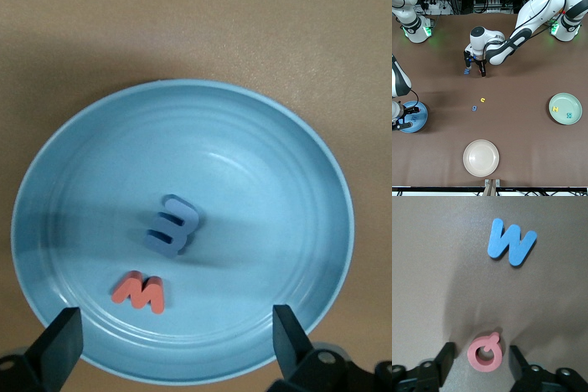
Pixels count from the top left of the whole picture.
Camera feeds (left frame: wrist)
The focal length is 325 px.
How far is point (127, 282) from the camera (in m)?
0.208
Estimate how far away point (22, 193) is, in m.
0.169
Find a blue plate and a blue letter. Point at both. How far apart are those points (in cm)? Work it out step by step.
Blue plate: at (315, 200), depth ≈ 19.9 cm
Blue letter: at (173, 227), depth ≈ 19.6 cm
Difference across the image ≈ 8.8 cm
Depth difference = 19.9 − 19.6 = 0.3 cm
Straight-line distance = √(difference across the image² + depth difference²) = √(8.8² + 0.3²) = 8.8 cm
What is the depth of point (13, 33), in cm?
16.8
